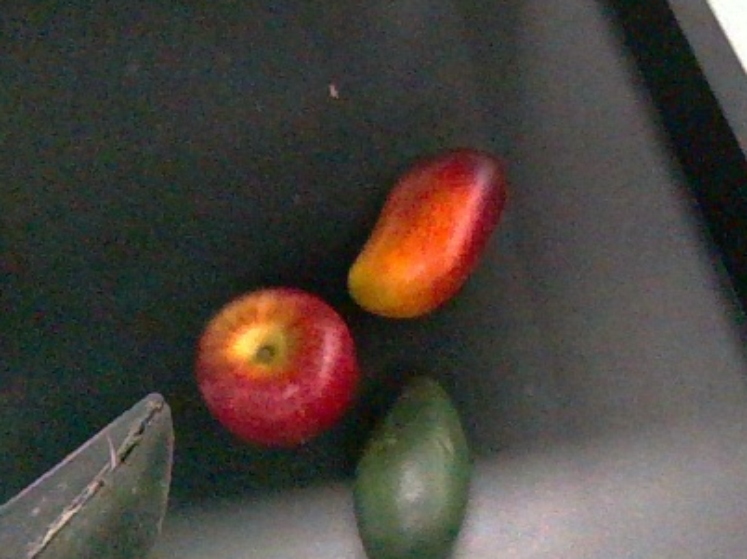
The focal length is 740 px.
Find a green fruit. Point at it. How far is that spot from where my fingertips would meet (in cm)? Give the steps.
Where the fingertips would meet: pixel (473, 427), depth: about 10.0 cm
Green fruit: pixel (415, 481), depth: about 34.2 cm
Forward = object depth - fingertip depth = 34.2 - 10.0 = 24.2 cm
Right of the fingertips: about -0.8 cm
Down from the fingertips: about 8.0 cm
Total distance = sqrt(forward^2 + right^2 + down^2) = sqrt(24.2^2 + (-0.8)^2 + 8.0^2) = 25.5 cm
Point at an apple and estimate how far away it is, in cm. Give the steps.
Location: (279, 364)
Edges: (196, 367), (357, 367)
Span in the image = 357 - 196 = 161 px
True span: about 7.9 cm
Depth = focal length * true span / span in the image = 740 * 7.9 / 161 = 36.3 cm
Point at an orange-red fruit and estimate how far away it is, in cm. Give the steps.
Location: (430, 233)
Edges: (388, 316), (473, 150)
Span in the image = sqrt((473 - 388)^2 + (316 - 150)^2) = 186 px
True span: about 11.1 cm
Depth = focal length * true span / span in the image = 740 * 11.1 / 186 = 44.2 cm
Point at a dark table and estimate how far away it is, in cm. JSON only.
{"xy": [78, 84], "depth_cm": 53.9}
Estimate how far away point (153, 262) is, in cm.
45.9
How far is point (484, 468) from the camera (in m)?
0.391
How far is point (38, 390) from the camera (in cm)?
41.8
